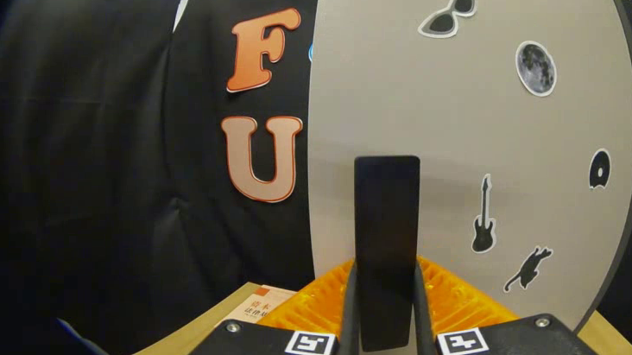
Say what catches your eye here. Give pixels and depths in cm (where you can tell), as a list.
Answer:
- paper slip [267, 303]: 59.4 cm
- pale grey shoe cabinet door [433, 104]
- worktop [191, 345]
- black handle [387, 243]: 13.4 cm

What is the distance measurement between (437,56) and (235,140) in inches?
30.68

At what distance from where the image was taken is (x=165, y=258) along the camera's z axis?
2.787ft

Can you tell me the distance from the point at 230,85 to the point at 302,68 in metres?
0.252

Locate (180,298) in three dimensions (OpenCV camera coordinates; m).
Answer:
(-0.530, 0.514, 0.866)

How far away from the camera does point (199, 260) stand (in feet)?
3.076

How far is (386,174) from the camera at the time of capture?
5.10 inches

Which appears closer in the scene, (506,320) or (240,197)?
(506,320)

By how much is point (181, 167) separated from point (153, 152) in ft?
0.392

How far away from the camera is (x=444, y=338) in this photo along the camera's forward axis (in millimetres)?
67

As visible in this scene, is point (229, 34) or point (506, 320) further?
point (229, 34)

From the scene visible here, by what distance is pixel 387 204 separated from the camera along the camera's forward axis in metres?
0.131

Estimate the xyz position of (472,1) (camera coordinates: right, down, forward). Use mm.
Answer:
(93, -128, 125)

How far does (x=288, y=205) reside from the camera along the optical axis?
2.680 feet

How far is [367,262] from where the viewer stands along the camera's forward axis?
136mm

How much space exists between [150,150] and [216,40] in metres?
0.479

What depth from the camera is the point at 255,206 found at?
85.4 cm

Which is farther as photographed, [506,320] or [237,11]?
[237,11]
